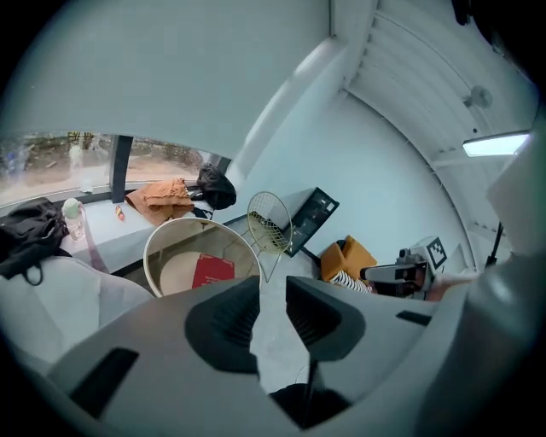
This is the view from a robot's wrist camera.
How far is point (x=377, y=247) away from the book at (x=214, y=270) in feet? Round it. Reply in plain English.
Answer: Measured in 3D, the distance from point (x=377, y=247) to the book at (x=214, y=270) is 8 ft.
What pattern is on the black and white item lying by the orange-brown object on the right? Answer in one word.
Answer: Stripes
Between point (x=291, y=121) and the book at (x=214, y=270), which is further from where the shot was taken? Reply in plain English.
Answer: Depth comparison of the book at (x=214, y=270) and point (x=291, y=121): the farther is point (x=291, y=121).
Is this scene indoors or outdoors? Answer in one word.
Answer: Indoors
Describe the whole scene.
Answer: A wide, fisheye view shows a bright room with pale walls, seen past the dark jaws of a gripper. A round, light-coloured container or chair with a red item in it is near the middle, with a wire-mesh chair behind it. Clothes and bags lie along a ledge by the windows on the left, and a lit ceiling lamp is at the upper right.
